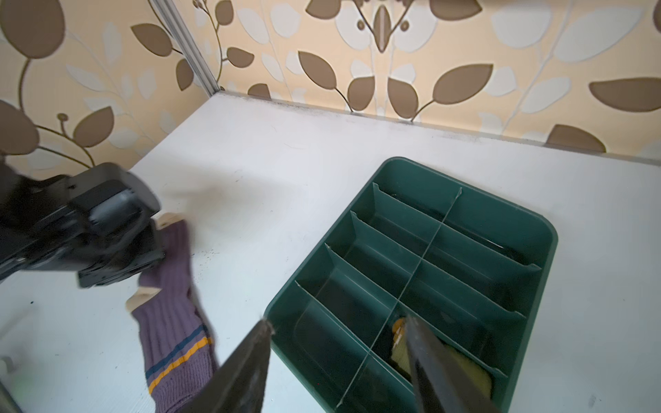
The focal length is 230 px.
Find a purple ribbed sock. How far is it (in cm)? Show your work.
Pixel: (175, 340)
Edge pixels: (139, 324), (196, 312)
Apparent size = sqrt((196 - 139)^2 + (324 - 312)^2) = 58 px
Real size ≈ 9.0 cm
Depth = focal length * real size / apparent size = 230 * 9.0 / 58 = 35.7 cm
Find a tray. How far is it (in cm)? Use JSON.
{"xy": [455, 264], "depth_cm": 35.6}
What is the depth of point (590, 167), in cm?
41.5
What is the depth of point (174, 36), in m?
0.671
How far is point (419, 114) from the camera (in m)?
0.554
